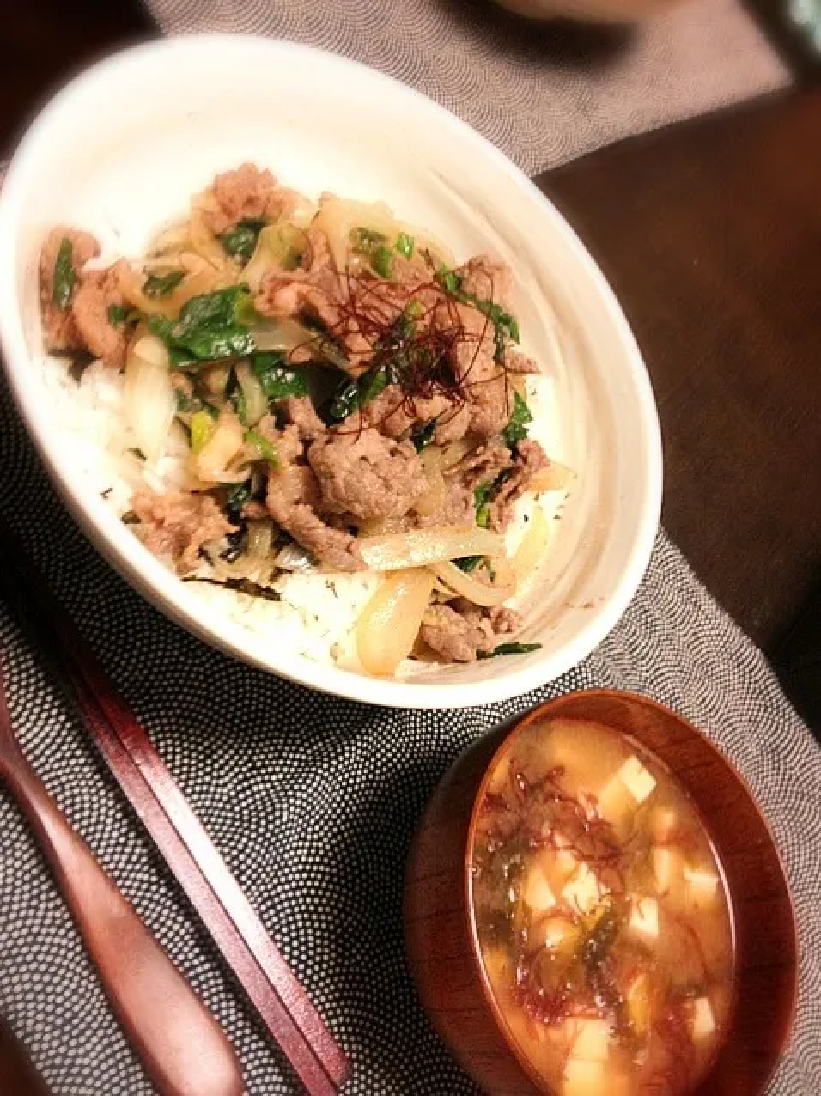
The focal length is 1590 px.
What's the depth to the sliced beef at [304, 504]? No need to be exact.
Approximately 41 centimeters.
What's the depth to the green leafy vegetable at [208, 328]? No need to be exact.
Approximately 41 centimeters.
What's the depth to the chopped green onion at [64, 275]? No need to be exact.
Approximately 40 centimeters.
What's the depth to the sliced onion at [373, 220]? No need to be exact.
Approximately 44 centimeters.
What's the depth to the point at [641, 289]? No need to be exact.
Approximately 58 centimeters.
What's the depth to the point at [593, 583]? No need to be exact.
Approximately 44 centimeters.
